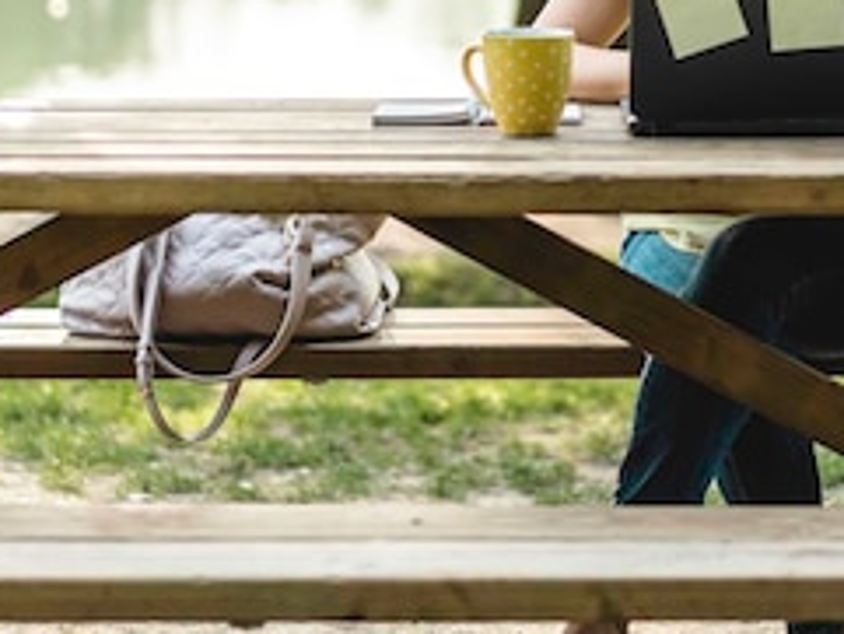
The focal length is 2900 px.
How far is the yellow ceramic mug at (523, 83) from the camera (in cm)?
304.9
